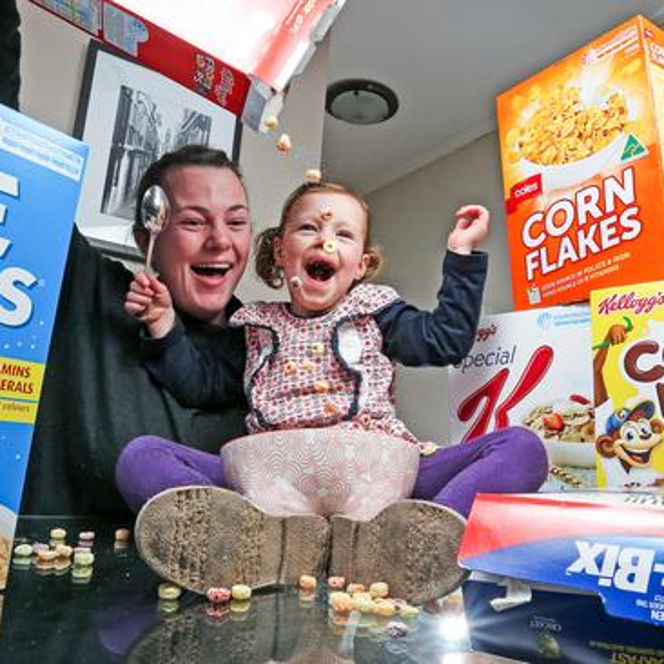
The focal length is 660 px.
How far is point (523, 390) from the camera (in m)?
1.049
